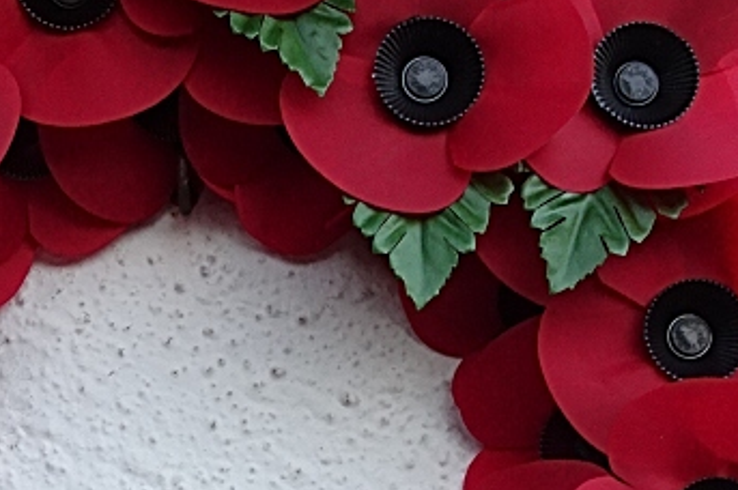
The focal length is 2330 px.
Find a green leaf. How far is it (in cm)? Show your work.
Position in the image: (590, 226)
Opposite edges: (538, 239), (685, 205)
Span in the image = √((685 - 538)² + (239 - 205)²) = 151 px
Real span ≈ 4.4 cm
Depth = focal length × real span / span in the image = 2330 × 4.4 / 151 = 67.9 cm
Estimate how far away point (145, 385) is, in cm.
71.9
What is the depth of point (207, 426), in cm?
71.7
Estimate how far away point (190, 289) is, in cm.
72.0
